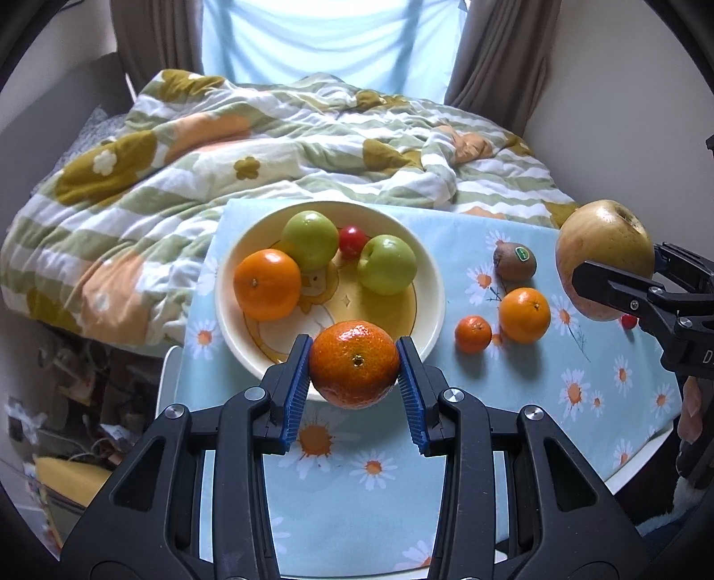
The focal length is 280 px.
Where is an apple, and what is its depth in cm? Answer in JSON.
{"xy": [388, 260], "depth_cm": 22.7}
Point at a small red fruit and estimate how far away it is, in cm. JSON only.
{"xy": [353, 240], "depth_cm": 26.4}
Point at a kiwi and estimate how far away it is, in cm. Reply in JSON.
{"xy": [514, 260], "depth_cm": 27.7}
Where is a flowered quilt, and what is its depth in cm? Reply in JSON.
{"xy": [134, 267], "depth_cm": 44.7}
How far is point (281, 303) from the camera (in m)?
0.209
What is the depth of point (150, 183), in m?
0.517
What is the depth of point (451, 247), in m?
0.318
